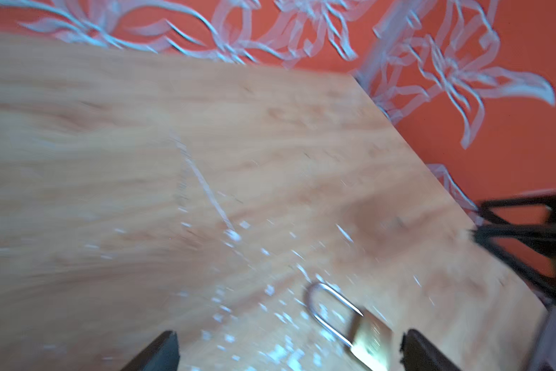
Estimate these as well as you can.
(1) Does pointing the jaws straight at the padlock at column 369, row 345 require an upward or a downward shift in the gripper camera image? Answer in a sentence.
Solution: In the wrist camera frame, the gripper points at the padlock by going down.
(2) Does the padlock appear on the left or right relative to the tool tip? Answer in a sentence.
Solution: In this image, the padlock sits on the gripper's right.
